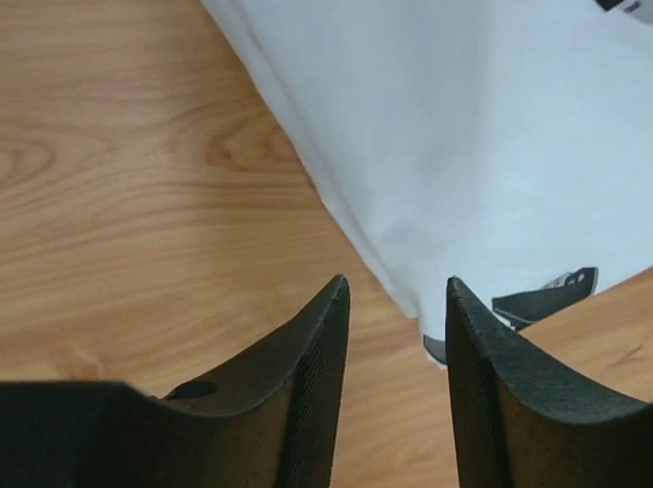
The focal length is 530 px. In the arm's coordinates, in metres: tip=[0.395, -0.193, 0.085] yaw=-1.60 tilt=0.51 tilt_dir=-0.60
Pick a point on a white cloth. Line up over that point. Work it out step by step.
White cloth: at (504, 136)
Where the gripper would land: (359, 224)
Gap right in the image ≈ 0.051 m
Gap up in the image ≈ 0.031 m
Image right, in the arm's axes = (cos(yaw), sin(yaw)) = (cos(-1.60), sin(-1.60)) = (-0.029, -1.000)
Image up, in the arm's axes = (-sin(yaw), cos(yaw)) = (1.000, -0.029)
Move = gap right × image right + gap up × image up = 0.051 × (-0.029, -1.000) + 0.031 × (1.000, -0.029) = (0.030, -0.052) m
Goal = tip + move = (0.395, -0.193) + (0.030, -0.052) = (0.425, -0.245) m
Length of the move = √(0.030² + (-0.052)²) = 0.060 m
Lined up already (within 0.02 m)? 0.060 ≥ 0.02, so no
